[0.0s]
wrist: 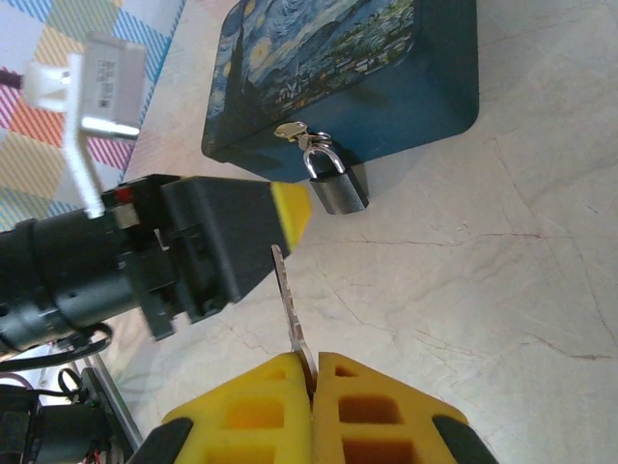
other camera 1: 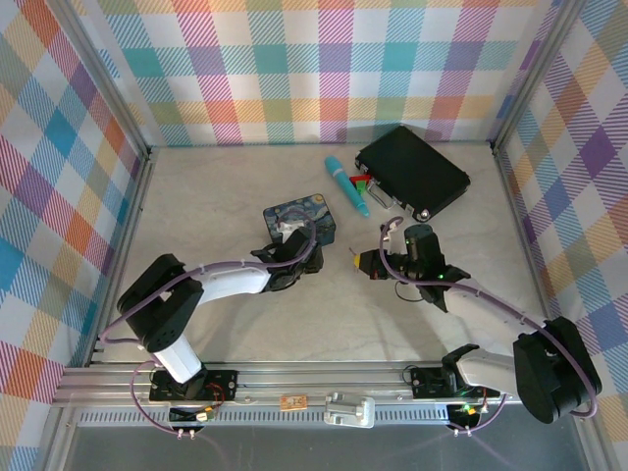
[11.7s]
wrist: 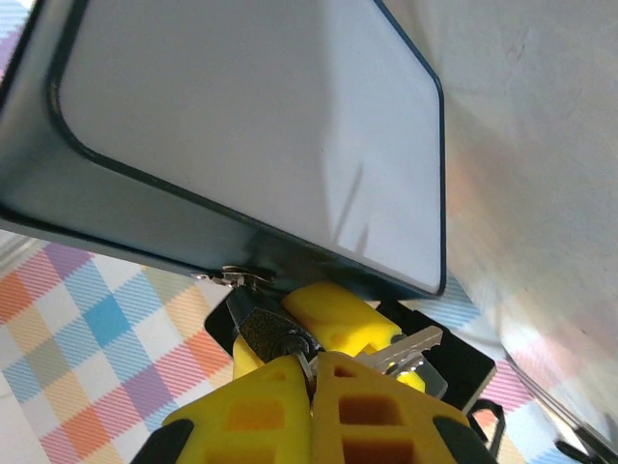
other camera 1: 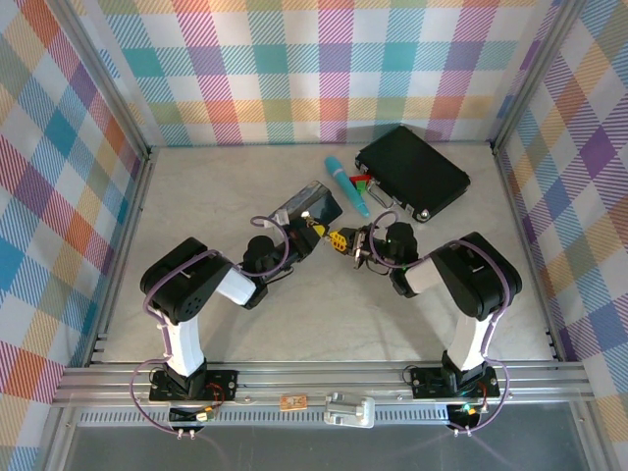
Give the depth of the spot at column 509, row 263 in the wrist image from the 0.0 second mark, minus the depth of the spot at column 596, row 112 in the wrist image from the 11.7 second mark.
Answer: 0.057 m.
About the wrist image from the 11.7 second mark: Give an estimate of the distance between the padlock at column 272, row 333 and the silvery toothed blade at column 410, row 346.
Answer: 0.046 m.
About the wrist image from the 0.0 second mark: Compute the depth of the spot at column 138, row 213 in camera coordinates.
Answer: 0.169 m.
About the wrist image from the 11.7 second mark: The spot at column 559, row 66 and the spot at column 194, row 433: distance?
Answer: 0.148 m.
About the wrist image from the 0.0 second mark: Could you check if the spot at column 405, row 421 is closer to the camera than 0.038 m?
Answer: No.
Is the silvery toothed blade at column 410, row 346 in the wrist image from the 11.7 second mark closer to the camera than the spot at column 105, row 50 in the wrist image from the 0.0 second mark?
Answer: Yes.
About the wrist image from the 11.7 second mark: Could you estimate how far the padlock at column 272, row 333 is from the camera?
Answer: 0.116 m.
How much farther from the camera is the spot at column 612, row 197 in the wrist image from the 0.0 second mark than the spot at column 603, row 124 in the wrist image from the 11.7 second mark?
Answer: 0.035 m.
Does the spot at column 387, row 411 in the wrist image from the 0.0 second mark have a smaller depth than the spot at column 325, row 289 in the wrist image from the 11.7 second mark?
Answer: Yes.
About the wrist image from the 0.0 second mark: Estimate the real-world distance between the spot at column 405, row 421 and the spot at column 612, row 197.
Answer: 0.155 m.
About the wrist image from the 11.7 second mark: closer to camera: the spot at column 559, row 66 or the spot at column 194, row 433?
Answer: The spot at column 194, row 433.
